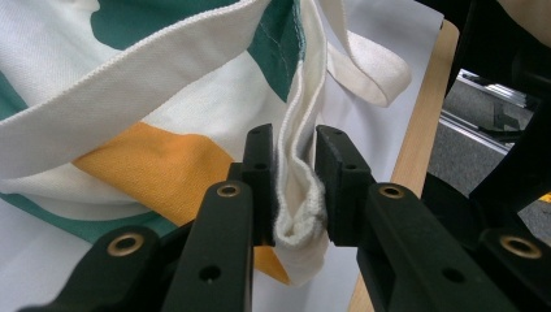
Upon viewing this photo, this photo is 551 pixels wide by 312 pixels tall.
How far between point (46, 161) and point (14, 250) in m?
0.09

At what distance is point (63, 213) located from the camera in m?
0.15

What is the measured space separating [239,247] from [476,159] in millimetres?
1392

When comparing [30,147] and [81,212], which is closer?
[30,147]

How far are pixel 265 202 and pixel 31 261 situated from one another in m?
0.14

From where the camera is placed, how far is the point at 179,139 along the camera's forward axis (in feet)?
0.40

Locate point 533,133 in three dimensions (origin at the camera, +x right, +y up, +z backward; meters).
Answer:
(0.316, 0.027, -0.340)

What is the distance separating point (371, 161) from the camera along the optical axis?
22.2cm

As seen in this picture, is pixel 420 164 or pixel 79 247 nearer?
pixel 79 247

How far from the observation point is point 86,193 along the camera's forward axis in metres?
0.11

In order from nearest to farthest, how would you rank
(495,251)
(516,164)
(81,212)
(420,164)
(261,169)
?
(495,251), (261,169), (81,212), (420,164), (516,164)

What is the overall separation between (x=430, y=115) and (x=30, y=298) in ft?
1.07

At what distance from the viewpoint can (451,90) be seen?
1.41 m

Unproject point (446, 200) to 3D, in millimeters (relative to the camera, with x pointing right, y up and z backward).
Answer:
(211, -56, -343)

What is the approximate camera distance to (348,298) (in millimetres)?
162

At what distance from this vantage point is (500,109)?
1400 millimetres

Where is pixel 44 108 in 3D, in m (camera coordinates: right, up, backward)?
(-0.063, 0.013, -0.077)

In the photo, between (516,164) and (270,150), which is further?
(516,164)

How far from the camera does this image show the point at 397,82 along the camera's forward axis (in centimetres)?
23.0

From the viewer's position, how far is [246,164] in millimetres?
84

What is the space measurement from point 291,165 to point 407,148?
0.590 ft

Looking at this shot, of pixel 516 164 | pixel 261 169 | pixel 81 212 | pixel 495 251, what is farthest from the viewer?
pixel 516 164

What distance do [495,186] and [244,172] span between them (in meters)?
0.47
